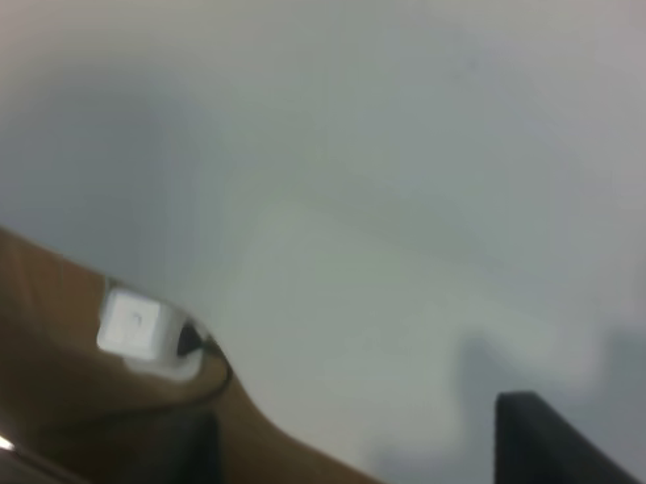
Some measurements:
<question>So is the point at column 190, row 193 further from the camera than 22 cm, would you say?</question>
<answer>yes</answer>
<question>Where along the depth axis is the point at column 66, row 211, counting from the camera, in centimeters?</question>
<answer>32.7</answer>
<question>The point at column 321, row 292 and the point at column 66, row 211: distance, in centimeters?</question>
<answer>11.1</answer>
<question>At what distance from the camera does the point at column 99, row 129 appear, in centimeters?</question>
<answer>33.4</answer>
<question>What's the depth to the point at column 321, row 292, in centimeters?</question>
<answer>31.3</answer>
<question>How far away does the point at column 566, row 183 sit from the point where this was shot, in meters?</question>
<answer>0.315</answer>
